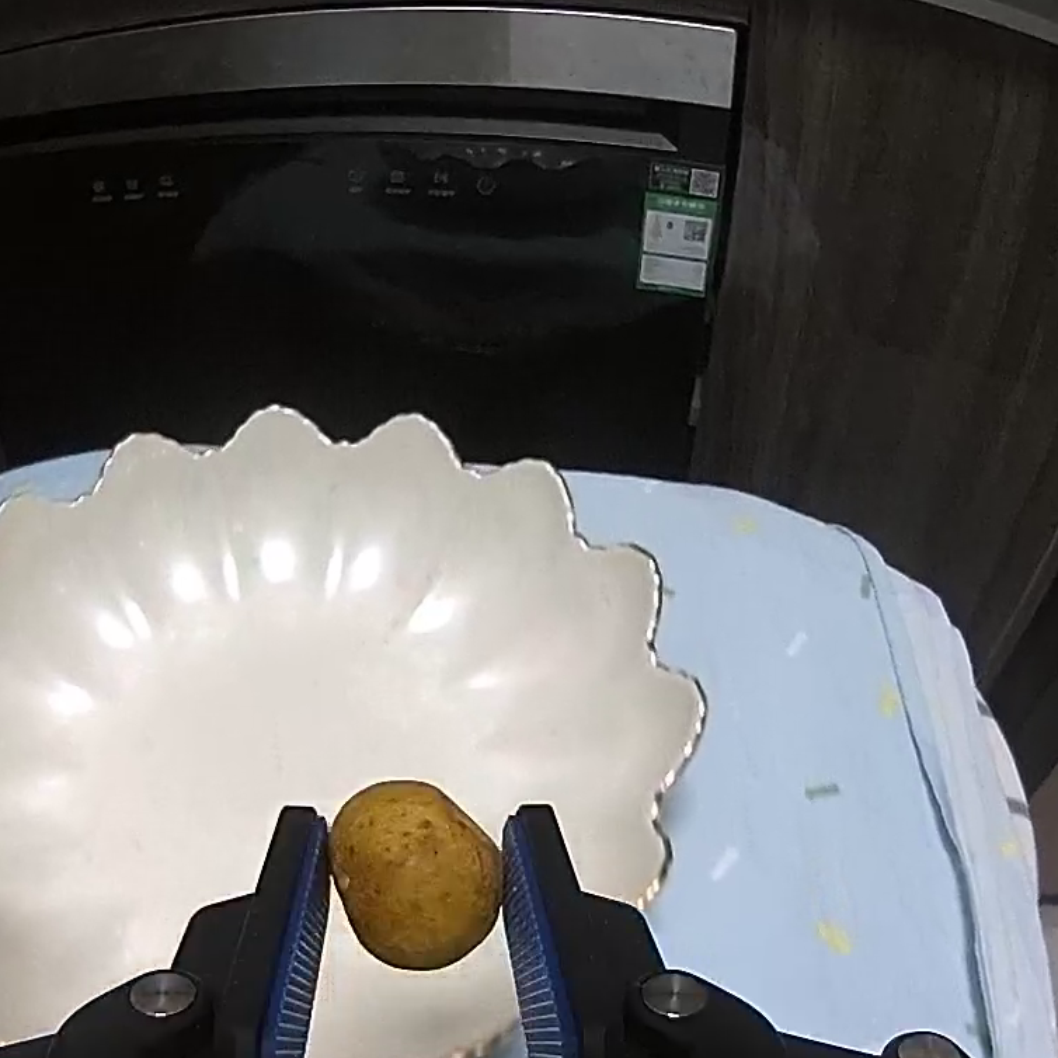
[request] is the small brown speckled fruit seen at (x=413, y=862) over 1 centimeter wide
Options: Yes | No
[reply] Yes
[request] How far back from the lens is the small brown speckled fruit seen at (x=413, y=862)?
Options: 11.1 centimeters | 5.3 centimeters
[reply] 11.1 centimeters
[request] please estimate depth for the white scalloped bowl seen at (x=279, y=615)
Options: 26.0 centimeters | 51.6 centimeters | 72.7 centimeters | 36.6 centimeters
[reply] 36.6 centimeters
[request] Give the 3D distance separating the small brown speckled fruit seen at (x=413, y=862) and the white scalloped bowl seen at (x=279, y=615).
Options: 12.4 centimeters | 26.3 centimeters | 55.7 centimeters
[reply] 26.3 centimeters
